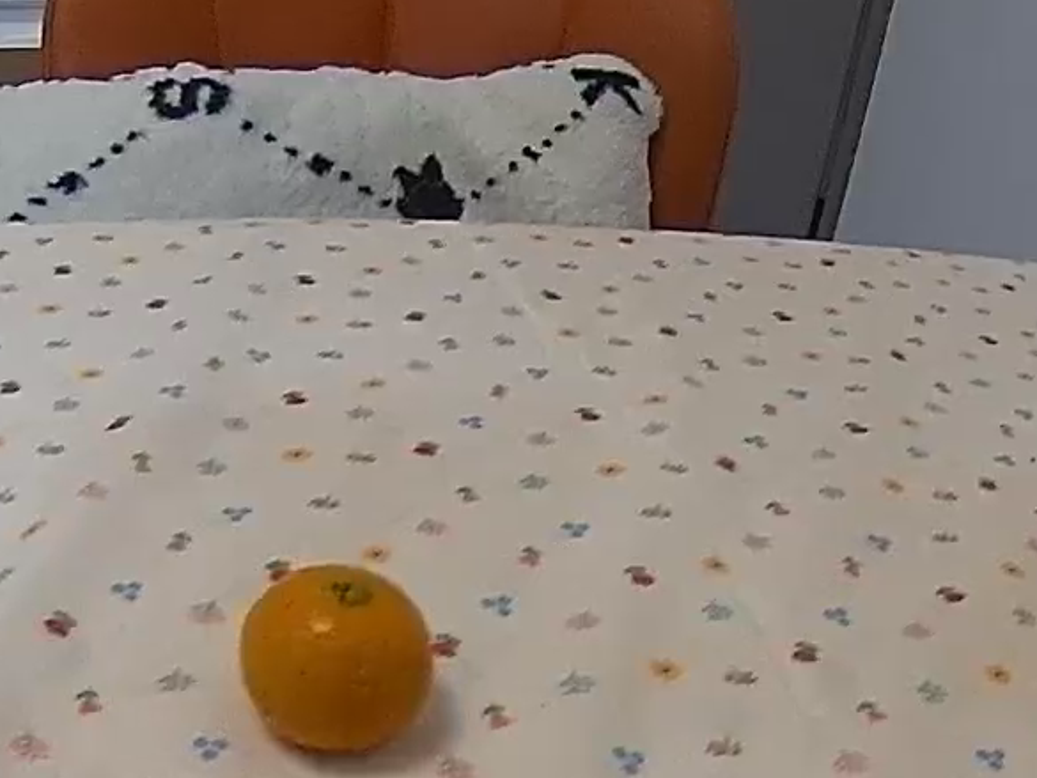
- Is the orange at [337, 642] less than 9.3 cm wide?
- yes
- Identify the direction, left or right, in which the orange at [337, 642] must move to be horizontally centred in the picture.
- right
